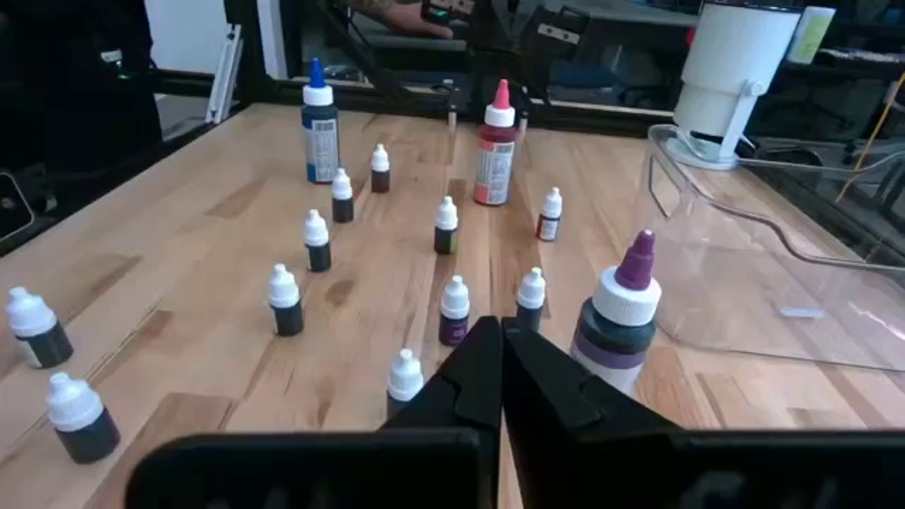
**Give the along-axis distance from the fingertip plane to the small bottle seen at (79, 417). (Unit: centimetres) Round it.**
6 centimetres

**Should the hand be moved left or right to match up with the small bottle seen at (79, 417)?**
left

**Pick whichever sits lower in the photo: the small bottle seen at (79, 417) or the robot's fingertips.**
the small bottle seen at (79, 417)

